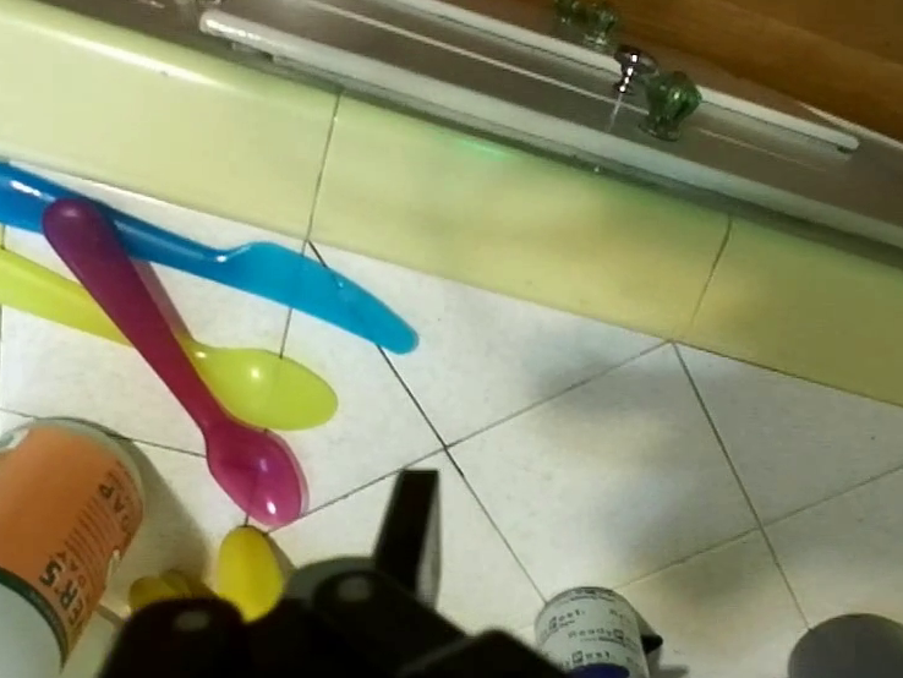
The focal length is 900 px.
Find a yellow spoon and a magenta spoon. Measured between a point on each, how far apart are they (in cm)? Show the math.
Yellow spoon: at (272, 392), depth ≈ 37.4 cm
Magenta spoon: at (255, 469), depth ≈ 37.9 cm
Difference across the image ≈ 3.4 cm
Depth difference = 37.9 - 37.4 = 0.5 cm
Straight-line distance = √(difference across the image² + depth difference²) = √(3.4² + 0.5²) = 3.4 cm
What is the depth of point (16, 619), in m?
0.29
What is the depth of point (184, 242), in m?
0.34
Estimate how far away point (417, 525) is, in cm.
13.5
